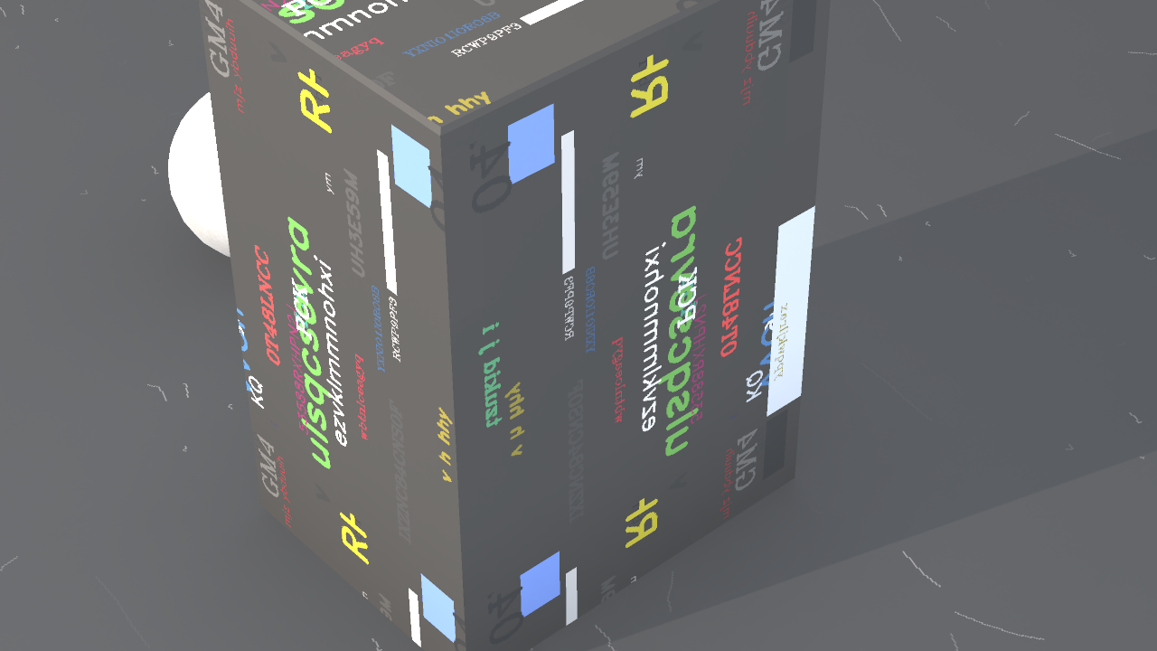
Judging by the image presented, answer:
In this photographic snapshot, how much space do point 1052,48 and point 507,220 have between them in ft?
0.848

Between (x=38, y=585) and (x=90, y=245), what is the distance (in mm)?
105

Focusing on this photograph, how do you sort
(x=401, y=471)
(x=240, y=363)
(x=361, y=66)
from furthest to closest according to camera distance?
(x=240, y=363) > (x=401, y=471) > (x=361, y=66)

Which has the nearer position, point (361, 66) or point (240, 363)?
point (361, 66)

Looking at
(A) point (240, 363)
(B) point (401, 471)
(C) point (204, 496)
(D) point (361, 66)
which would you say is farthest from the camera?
(A) point (240, 363)

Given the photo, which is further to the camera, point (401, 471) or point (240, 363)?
point (240, 363)

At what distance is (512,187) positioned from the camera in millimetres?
350

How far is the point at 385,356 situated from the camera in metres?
0.377

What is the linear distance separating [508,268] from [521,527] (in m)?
0.057

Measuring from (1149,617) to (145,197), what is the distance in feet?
0.790

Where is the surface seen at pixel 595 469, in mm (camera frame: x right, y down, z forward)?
(3, 25, 402)

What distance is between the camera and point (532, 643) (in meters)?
0.415

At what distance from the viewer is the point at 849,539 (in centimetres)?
43.8

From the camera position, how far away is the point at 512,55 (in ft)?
1.144

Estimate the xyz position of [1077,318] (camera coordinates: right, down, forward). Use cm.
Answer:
(10.5, -0.1, 48.9)

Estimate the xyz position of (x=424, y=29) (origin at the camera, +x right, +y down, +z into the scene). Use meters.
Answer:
(-0.024, -0.045, 0.354)

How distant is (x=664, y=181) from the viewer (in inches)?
14.77

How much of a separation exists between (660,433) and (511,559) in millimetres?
36

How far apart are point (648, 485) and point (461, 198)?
0.301 feet

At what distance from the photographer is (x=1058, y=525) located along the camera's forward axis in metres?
0.440

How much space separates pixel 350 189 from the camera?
36.2cm

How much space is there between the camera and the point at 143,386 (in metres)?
0.473
